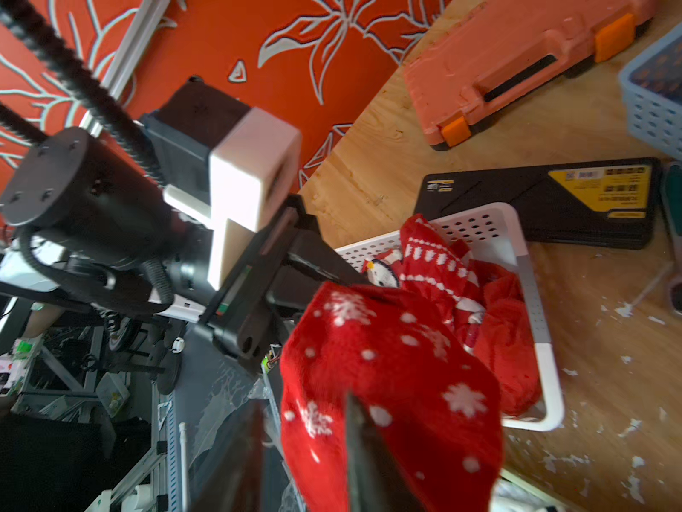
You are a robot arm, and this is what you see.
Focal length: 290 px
How far from pixel 585,313 is the yellow label at 606,188? Don't use digits.
one hundred twenty-seven millimetres
Distance from camera: which is greater, the yellow label at 606,188 or pixel 530,105?
pixel 530,105
I need to know: is pixel 613,176 nearer the camera than pixel 4,442 is?
yes
Is pixel 630,255 more than 600 millimetres from where the picture was taken?
no
What's the distance to pixel 497,338 from the camera position? Don't use digits.
three hundred twenty-six millimetres
Which is more close to camera, pixel 585,313 or pixel 220,169?
pixel 220,169
